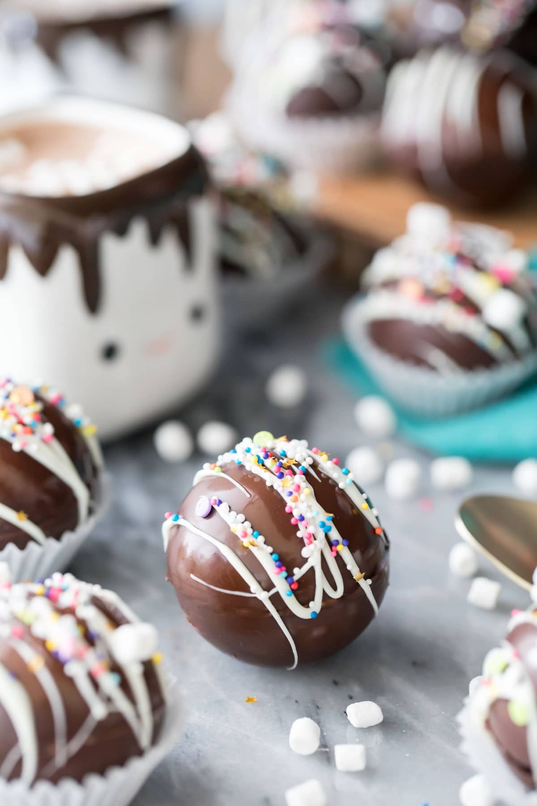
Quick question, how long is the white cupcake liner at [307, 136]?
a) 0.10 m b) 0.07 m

b) 0.07 m

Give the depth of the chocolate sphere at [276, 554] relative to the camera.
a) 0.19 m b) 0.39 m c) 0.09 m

b) 0.39 m

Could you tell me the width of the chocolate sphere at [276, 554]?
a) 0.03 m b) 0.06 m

b) 0.06 m

